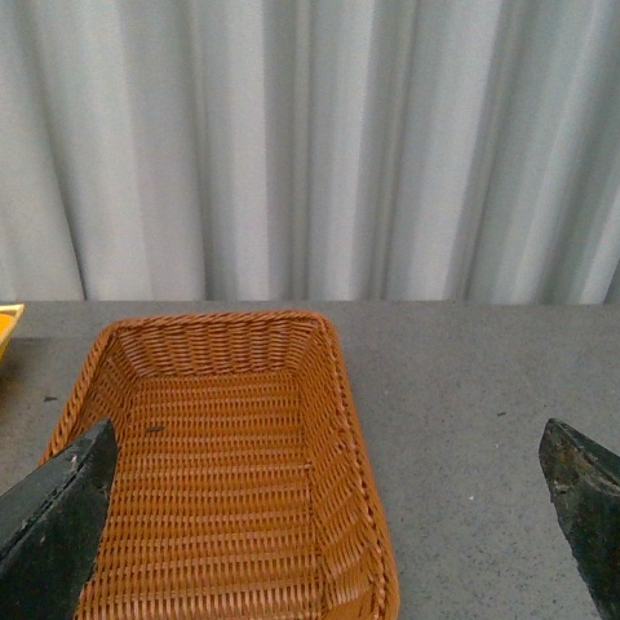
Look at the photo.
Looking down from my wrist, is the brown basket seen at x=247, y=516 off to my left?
Yes.
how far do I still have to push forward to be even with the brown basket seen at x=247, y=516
Around 7.6 inches.
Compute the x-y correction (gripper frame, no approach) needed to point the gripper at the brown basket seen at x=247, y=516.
1.2 inches to the left, 10.5 inches down.
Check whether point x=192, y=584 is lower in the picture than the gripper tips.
Yes.
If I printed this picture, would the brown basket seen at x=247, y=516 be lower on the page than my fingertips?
Yes.
